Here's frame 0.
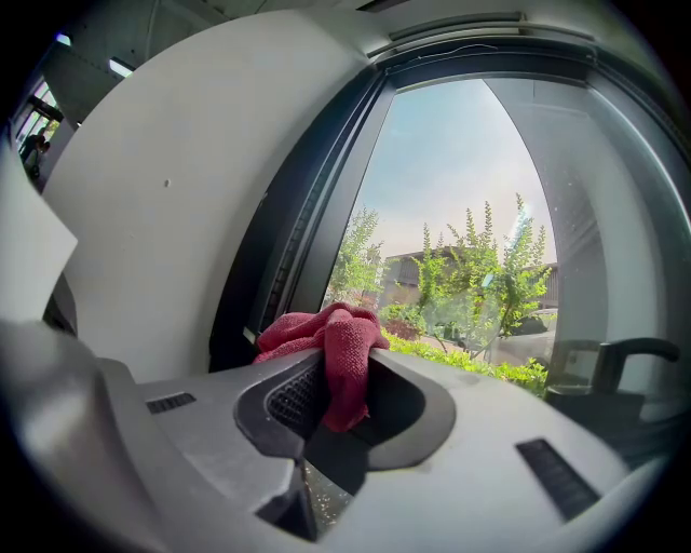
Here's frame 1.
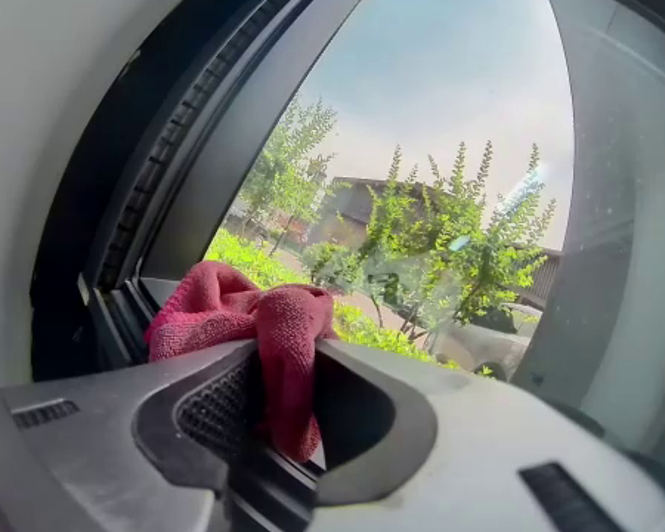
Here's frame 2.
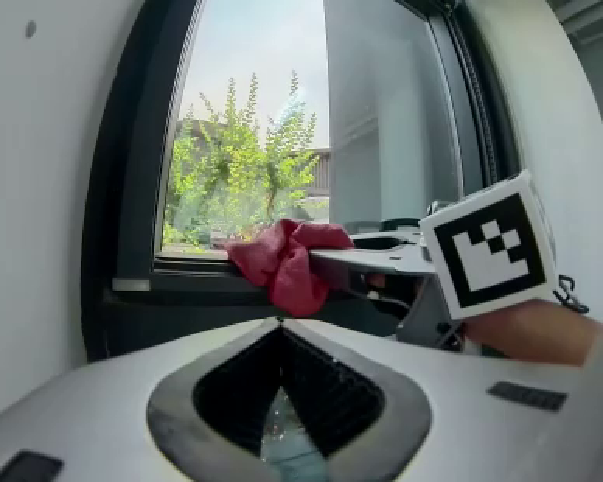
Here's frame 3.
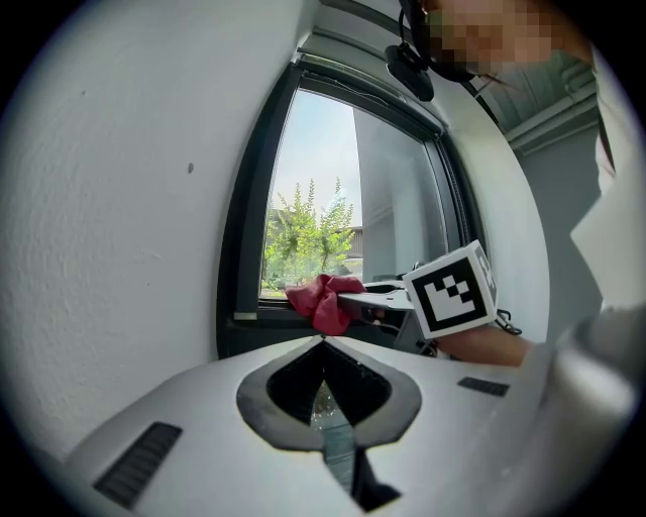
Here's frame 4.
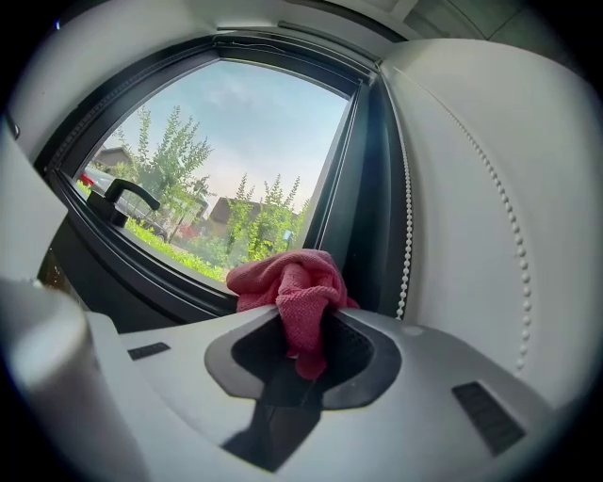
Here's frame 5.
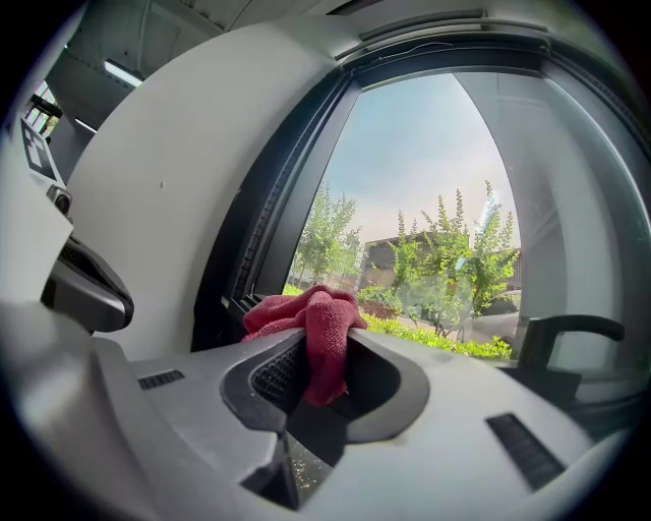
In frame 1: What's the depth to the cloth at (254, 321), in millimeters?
About 95mm from the camera.
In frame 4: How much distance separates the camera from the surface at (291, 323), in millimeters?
Its depth is about 81mm.
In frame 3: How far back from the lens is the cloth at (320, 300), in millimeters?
I'd estimate 219mm.
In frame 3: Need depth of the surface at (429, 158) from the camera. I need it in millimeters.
559mm from the camera.
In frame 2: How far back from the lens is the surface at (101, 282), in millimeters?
Close to 149mm.
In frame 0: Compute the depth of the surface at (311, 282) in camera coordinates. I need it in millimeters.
215mm, roughly.
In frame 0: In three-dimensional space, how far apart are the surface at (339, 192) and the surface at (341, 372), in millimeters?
It comes to 236mm.
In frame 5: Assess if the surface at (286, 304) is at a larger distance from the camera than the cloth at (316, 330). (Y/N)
Y
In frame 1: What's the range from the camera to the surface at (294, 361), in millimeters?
Approximately 83mm.
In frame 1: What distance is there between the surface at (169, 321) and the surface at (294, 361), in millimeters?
Just about 68mm.
